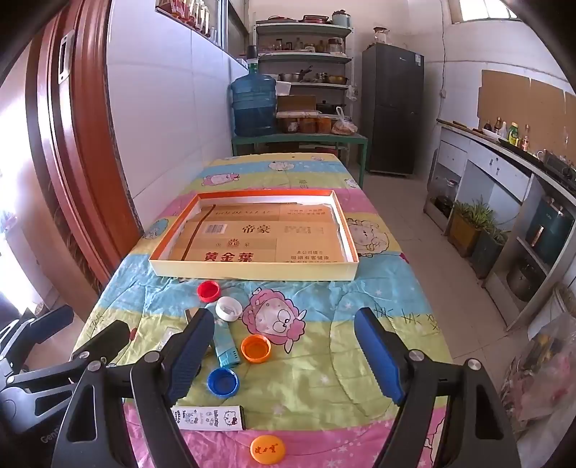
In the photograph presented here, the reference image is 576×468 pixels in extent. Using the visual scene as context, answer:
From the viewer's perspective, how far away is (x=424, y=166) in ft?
6.52

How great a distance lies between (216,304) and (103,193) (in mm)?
295

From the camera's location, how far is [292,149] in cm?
186.7

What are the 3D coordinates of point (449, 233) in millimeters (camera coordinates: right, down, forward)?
(1114, -124, 1205)

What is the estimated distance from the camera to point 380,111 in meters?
1.73

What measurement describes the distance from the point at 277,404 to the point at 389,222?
1.48 meters

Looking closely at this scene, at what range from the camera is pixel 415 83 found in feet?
4.79

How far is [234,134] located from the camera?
3.923 feet

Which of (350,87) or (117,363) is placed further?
(350,87)

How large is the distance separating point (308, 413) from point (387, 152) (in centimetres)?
244.5

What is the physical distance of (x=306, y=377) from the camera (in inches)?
7.61

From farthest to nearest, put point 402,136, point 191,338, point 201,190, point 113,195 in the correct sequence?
point 402,136, point 201,190, point 113,195, point 191,338

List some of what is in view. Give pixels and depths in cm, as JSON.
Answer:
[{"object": "shallow box", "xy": [252, 268], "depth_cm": 28.4}, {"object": "fridge", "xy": [392, 108], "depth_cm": 169.4}, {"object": "cartoon-print cloth", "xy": [324, 360], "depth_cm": 20.8}]

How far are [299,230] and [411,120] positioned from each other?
2323 millimetres

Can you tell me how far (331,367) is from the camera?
0.661ft

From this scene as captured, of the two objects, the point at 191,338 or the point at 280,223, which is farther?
the point at 280,223

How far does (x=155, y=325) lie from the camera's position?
0.23 metres

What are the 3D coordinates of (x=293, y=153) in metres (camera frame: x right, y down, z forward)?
(0.030, -0.397, 0.834)
